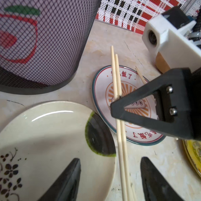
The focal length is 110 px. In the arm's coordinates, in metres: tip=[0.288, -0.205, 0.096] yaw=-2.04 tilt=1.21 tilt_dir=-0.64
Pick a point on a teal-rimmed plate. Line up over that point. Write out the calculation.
Teal-rimmed plate: pixel (100, 90)
Going straight down, the gripper lands at: (84, 178)
Error right in the image ~ 0.011 m
Error up in the image ~ 0.150 m
Image right, in the arm's axes = (cos(yaw), sin(yaw)) = (cos(-2.04), sin(-2.04)) = (-0.452, -0.892)
Image up, in the arm's axes = (-sin(yaw), cos(yaw)) = (0.892, -0.452)
Move = error right * image right + error up * image up = 0.011 * (-0.452, -0.892) + 0.150 * (0.892, -0.452) = (0.129, -0.078) m
Goal = tip + move = (0.288, -0.205) + (0.129, -0.078) = (0.417, -0.283) m
Length of the move = sqrt(0.129**2 + (-0.078)**2) = 0.151 m
Lined up to begin with (within 0.02 m)? 0.151 >= 0.02, so no
